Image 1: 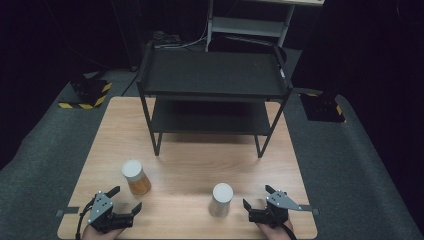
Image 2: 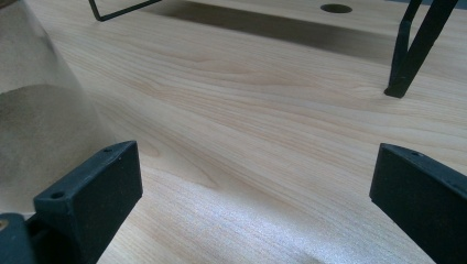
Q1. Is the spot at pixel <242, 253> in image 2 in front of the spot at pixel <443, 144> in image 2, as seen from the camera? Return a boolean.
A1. true

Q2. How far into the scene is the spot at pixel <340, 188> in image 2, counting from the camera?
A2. 5.4 inches

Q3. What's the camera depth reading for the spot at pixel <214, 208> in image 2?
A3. 5.1 inches

